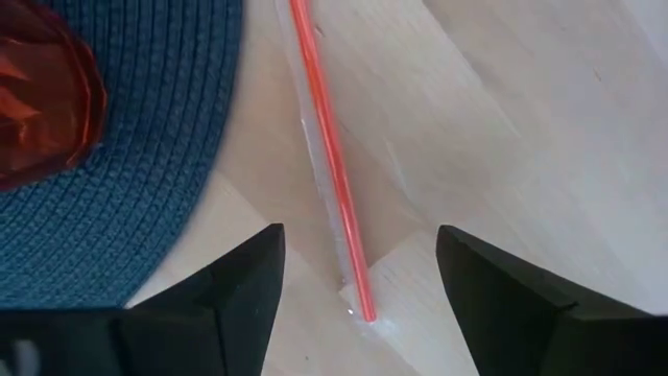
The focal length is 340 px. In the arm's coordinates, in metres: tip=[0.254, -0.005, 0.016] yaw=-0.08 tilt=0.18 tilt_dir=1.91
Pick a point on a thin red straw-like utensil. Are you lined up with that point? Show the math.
Thin red straw-like utensil: pixel (333, 156)
Going straight down, the gripper lands at: (364, 213)
Error right in the picture: about -0.013 m
Error up in the picture: about 0.024 m
Picture right, in the arm's axes = (cos(yaw), sin(yaw)) = (cos(-0.08), sin(-0.08)) = (0.997, -0.080)
Picture up, in the arm's axes = (-sin(yaw), cos(yaw)) = (0.080, 0.997)
Move = error right * picture right + error up * picture up = -0.013 * (0.997, -0.080) + 0.024 * (0.080, 0.997) = (-0.011, 0.025) m
Goal = tip + move = (0.254, -0.005) + (-0.011, 0.025) = (0.243, 0.020) m
Distance to move = sqrt((-0.011)^2 + 0.025^2) = 0.027 m
Lined up (within 0.02 m)? 0.027 >= 0.02, so no
